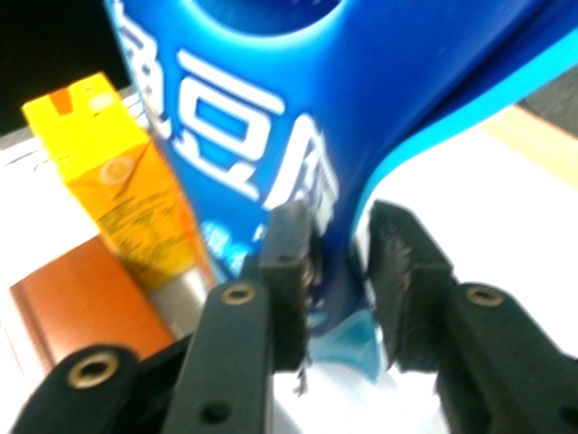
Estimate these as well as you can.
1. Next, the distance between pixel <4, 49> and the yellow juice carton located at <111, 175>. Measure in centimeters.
117.4 cm
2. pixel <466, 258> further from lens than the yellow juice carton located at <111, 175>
yes
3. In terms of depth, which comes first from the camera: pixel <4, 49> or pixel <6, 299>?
pixel <6, 299>
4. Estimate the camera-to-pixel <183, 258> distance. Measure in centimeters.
24.3 cm
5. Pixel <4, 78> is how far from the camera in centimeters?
108.6 cm
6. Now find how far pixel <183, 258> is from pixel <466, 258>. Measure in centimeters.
18.3 cm
